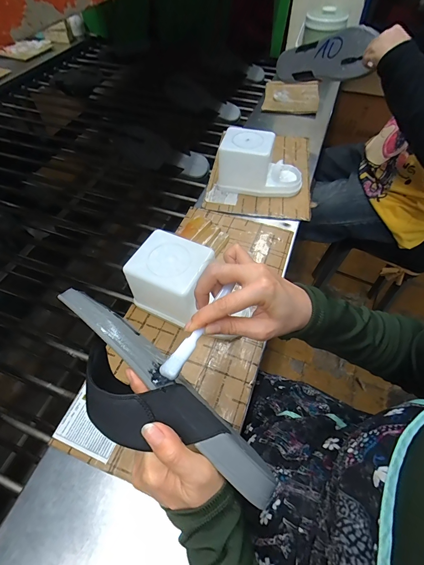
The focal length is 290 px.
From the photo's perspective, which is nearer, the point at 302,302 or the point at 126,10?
the point at 302,302

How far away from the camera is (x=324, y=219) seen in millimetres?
850

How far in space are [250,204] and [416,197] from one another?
16.12 inches

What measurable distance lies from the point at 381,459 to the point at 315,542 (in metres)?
0.089

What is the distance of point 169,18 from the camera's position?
1.196 meters

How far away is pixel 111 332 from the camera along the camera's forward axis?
237mm

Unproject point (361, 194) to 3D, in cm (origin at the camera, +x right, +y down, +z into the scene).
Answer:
(41.0, -24.0, 79.1)

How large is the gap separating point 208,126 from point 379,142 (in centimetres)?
51.8

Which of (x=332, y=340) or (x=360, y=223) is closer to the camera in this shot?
(x=332, y=340)

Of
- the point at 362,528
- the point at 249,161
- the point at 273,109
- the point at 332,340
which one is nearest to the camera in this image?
the point at 362,528

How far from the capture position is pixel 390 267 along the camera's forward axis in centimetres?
92.7

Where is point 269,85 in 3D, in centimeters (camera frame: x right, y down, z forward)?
(20.5, -70.2, 102.8)

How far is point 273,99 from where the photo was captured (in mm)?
968

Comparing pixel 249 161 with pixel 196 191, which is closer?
pixel 249 161

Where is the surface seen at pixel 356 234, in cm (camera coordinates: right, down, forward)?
(42.6, -14.2, 85.1)

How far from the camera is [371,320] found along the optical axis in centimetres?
33.1

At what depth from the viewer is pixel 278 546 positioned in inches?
13.26

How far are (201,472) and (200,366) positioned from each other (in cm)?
22.6

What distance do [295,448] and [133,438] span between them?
299 mm

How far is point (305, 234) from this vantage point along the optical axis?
932mm

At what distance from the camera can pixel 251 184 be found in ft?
2.166

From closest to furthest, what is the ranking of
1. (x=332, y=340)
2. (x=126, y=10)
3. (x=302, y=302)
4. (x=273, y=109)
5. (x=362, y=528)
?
(x=362, y=528) → (x=302, y=302) → (x=332, y=340) → (x=273, y=109) → (x=126, y=10)

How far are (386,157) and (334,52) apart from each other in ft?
0.972
